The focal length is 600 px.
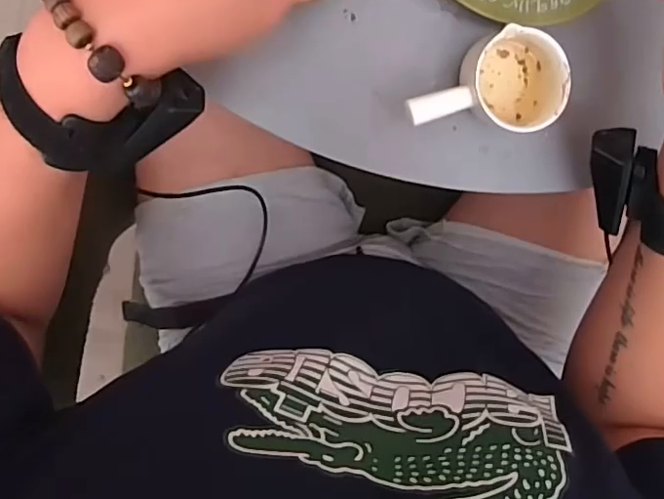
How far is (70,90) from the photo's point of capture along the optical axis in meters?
0.24

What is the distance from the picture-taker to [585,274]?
53.8cm

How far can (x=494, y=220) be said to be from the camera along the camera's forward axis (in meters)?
0.60

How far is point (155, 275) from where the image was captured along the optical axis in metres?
0.57

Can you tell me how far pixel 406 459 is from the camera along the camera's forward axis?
0.28 meters

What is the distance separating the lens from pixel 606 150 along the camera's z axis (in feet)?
1.09

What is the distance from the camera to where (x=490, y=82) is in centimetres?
37.1
